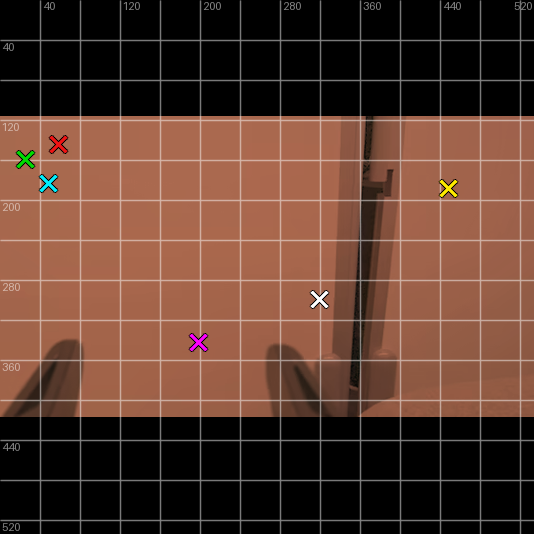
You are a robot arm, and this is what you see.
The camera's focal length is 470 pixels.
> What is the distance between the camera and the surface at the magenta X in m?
Roughly 0.690 meters from the viewpoint.
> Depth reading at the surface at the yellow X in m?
Close to 0.683 meters.
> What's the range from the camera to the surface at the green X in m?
Around 0.580 meters.
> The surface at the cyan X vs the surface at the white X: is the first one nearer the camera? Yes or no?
yes
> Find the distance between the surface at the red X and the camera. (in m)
Maybe 0.582 meters.
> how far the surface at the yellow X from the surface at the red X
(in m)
Roughly 0.511 meters in a straight line.
